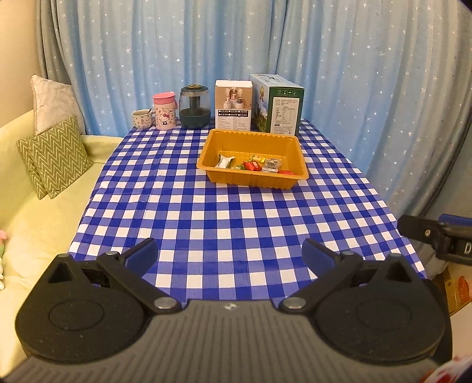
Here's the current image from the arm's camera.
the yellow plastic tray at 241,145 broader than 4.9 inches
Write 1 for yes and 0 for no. 1
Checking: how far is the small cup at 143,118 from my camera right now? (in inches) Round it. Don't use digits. thirty-two inches
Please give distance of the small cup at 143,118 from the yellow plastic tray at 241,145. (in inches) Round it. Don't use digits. seventeen inches
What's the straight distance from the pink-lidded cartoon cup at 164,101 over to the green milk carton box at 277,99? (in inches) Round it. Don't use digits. seventeen inches
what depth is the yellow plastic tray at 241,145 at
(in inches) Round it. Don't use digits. twenty-seven inches
